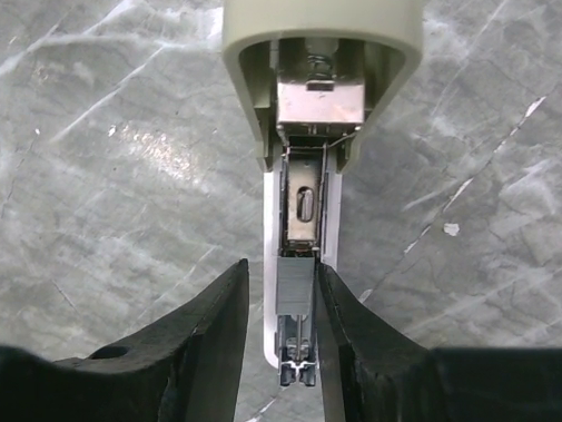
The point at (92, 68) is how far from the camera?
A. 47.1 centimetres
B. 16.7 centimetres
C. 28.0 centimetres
B.
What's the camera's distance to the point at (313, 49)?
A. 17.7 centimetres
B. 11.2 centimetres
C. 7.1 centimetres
C.
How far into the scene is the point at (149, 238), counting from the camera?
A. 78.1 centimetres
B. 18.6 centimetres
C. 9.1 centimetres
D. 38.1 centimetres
B.
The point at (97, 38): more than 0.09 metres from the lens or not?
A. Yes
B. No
A.
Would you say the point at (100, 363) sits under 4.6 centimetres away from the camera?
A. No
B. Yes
A.
